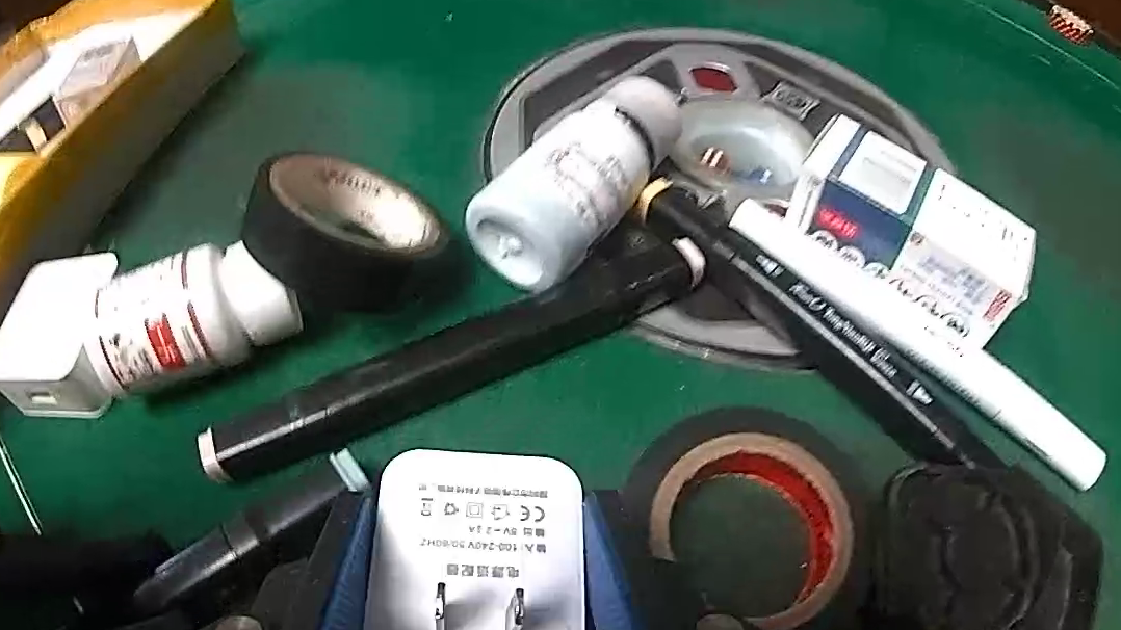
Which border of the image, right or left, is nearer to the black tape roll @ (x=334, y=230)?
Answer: Left.
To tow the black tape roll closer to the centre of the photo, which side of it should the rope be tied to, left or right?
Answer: Right.
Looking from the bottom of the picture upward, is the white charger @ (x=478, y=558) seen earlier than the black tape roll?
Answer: Yes.
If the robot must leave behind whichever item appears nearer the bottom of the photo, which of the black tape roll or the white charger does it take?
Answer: The black tape roll.
